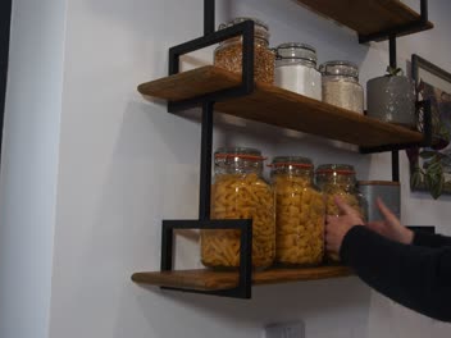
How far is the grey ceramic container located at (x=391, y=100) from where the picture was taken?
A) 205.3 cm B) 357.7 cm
A
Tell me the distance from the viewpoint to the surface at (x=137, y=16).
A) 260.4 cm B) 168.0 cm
B
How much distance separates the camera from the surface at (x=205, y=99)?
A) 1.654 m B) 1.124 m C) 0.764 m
A
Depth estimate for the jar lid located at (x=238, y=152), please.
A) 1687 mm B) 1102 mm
A
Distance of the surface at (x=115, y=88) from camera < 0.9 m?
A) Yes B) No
B
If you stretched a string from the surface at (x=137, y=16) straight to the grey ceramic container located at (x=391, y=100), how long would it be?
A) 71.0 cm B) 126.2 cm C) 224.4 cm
A
